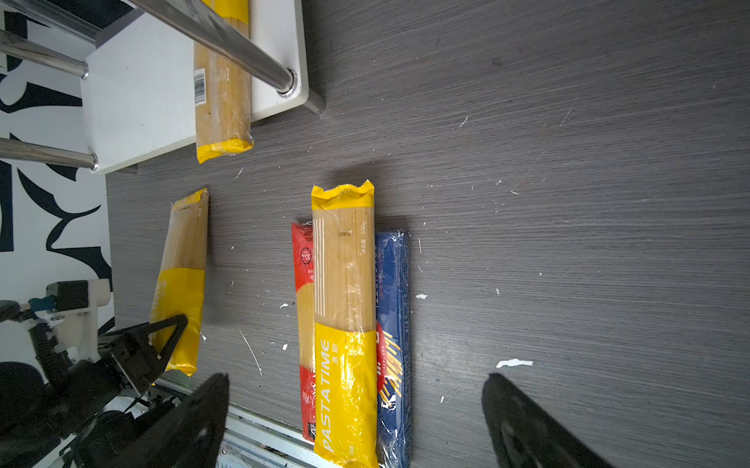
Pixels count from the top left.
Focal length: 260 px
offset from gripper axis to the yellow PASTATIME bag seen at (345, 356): Left: 2 cm / down: 16 cm
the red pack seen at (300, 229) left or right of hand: Left
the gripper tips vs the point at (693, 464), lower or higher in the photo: Higher
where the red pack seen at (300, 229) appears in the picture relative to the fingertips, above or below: Above
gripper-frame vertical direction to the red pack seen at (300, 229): Down
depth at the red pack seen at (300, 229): 37 cm
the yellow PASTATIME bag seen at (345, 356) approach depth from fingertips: 15 cm
